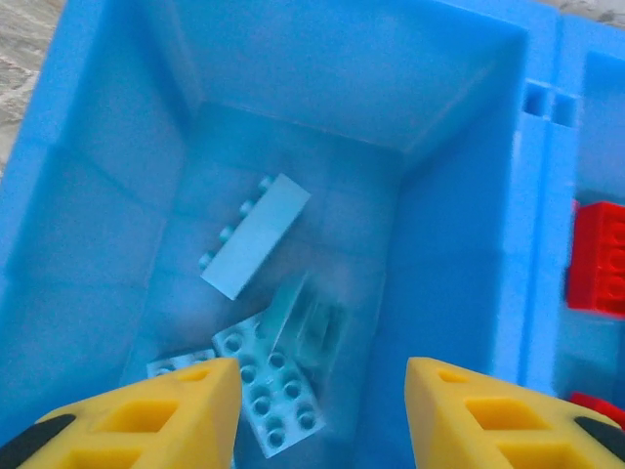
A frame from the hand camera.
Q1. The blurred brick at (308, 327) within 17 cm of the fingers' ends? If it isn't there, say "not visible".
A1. yes

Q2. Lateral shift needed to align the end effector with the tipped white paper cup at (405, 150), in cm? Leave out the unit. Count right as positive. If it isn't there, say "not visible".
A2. not visible

